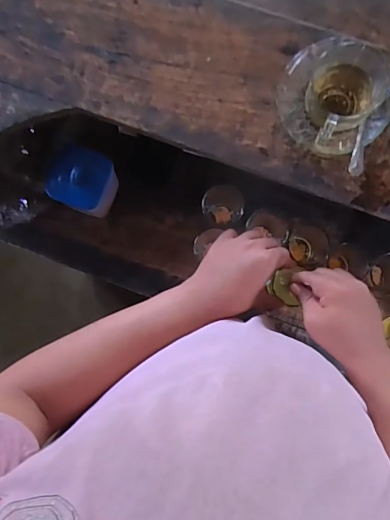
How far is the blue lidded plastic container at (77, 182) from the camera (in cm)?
62.5
